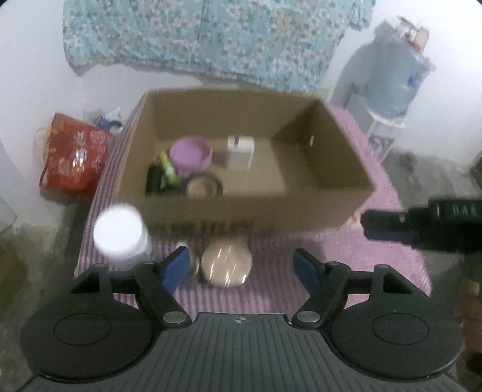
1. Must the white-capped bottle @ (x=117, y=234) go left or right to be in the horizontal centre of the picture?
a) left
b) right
b
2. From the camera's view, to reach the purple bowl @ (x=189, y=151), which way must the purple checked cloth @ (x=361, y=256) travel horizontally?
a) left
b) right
a
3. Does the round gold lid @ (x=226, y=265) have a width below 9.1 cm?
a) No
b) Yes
b
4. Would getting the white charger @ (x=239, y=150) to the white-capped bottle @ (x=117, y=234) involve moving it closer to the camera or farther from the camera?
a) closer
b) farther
a
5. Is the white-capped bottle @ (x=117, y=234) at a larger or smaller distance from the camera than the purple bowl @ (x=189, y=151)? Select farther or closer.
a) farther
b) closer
b
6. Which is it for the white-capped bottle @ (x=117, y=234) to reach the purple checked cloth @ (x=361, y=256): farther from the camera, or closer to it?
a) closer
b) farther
b
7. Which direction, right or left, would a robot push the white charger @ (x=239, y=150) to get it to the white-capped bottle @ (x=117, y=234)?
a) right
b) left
b
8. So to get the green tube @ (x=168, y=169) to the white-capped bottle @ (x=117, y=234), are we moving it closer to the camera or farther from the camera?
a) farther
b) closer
b
